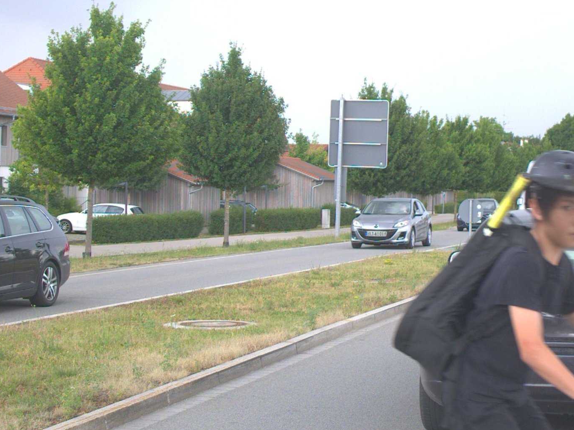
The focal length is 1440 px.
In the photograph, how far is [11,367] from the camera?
37.6ft

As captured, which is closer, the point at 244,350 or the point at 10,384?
the point at 10,384

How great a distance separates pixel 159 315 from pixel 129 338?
2.98m

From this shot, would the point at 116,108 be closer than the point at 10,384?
No

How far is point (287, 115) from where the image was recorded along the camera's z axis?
50.3 meters

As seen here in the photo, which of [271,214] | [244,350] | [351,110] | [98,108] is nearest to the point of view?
[244,350]

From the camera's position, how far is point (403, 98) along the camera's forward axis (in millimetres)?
72726

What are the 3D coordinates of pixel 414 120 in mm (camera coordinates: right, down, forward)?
(6379, -4680, 72073)

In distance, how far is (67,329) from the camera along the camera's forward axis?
1498 centimetres

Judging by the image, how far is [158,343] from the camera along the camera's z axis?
1371 cm

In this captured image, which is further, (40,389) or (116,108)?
(116,108)

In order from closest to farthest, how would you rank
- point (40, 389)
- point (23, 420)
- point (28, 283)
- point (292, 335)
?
1. point (23, 420)
2. point (40, 389)
3. point (292, 335)
4. point (28, 283)

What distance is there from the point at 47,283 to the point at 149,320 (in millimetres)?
2650

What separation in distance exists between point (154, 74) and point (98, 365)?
27.2 metres

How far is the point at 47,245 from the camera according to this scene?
61.3 ft

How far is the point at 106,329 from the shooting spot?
15149mm

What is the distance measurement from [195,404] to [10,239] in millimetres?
7558

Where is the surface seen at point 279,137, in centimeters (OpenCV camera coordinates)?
(-27, -268, 5041)

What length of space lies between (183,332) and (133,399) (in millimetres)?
5206

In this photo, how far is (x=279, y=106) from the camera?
164 feet

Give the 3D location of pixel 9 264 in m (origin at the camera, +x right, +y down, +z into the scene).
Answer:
(-3.41, 0.61, 17.65)

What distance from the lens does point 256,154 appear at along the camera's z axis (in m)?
49.3

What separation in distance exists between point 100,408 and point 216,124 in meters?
40.5
